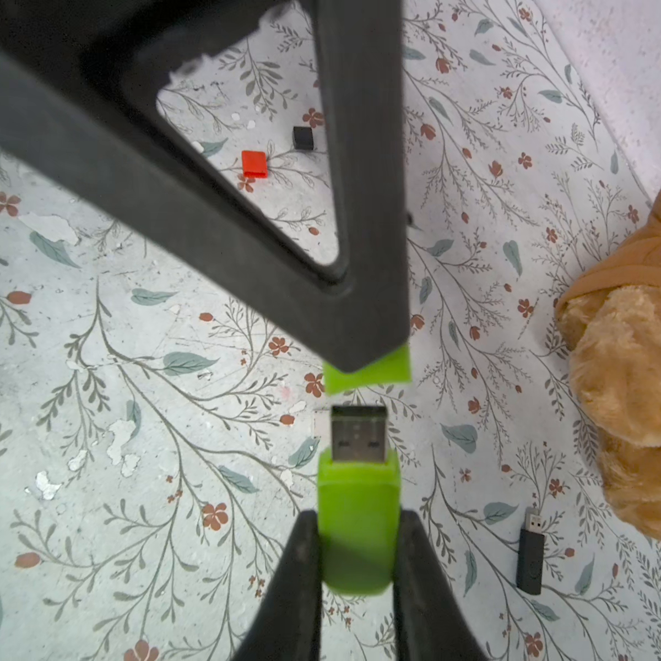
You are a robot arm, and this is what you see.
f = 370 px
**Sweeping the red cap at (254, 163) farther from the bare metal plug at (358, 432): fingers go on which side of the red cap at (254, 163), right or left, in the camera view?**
right

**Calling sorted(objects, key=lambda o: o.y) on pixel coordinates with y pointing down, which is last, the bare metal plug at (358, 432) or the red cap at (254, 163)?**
the bare metal plug

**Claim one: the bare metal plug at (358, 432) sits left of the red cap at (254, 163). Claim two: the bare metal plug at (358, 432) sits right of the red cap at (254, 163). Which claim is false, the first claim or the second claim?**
the first claim

